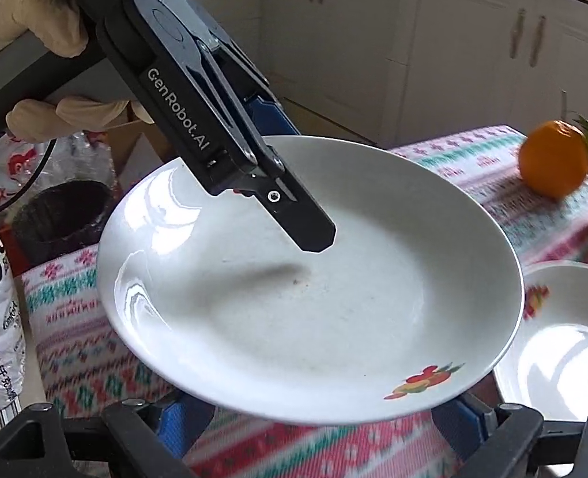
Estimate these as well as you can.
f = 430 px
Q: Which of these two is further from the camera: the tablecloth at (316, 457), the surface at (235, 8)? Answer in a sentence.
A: As for the tablecloth at (316, 457) and the surface at (235, 8), the farther away is the surface at (235, 8).
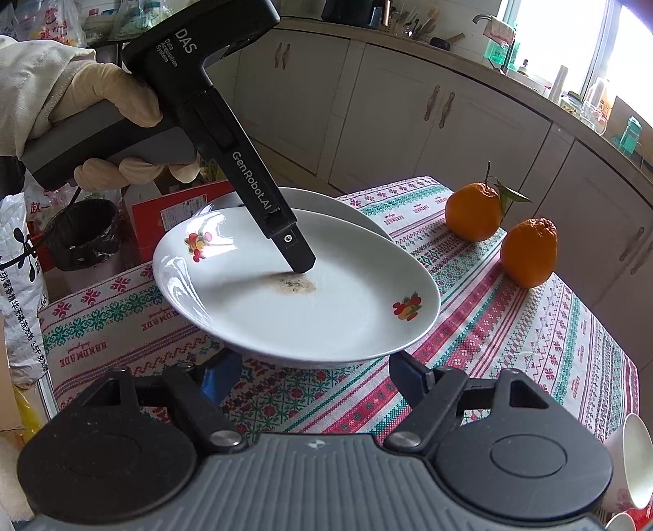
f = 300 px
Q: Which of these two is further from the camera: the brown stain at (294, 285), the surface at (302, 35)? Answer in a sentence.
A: As for the brown stain at (294, 285) and the surface at (302, 35), the farther away is the surface at (302, 35).
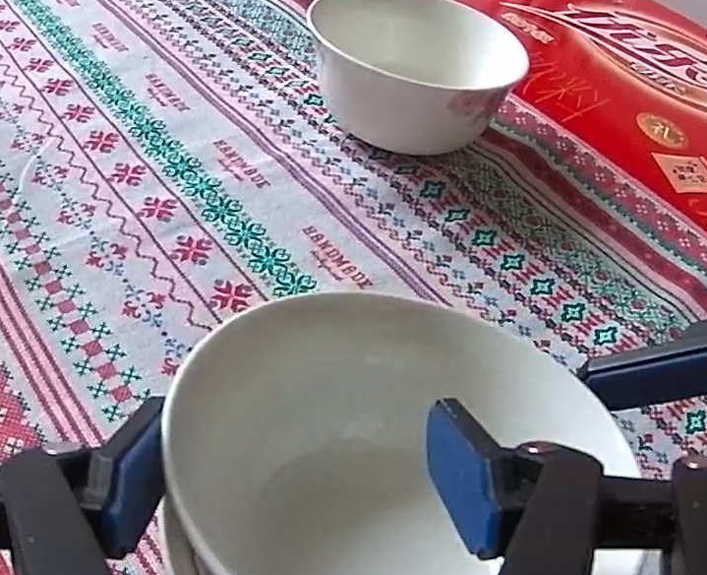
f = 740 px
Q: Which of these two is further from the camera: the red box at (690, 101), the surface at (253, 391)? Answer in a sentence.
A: As for the red box at (690, 101) and the surface at (253, 391), the farther away is the red box at (690, 101).
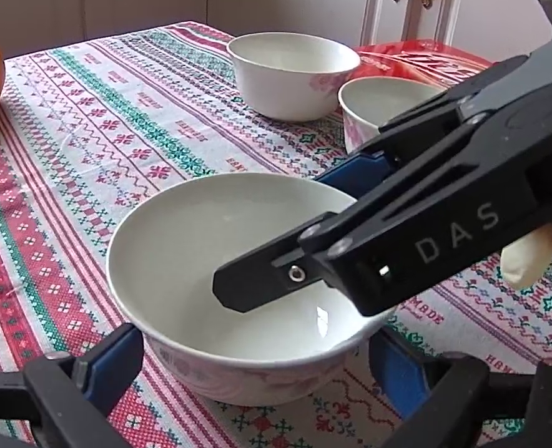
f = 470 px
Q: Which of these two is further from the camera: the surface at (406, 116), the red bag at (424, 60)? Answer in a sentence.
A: As for the surface at (406, 116) and the red bag at (424, 60), the farther away is the red bag at (424, 60).
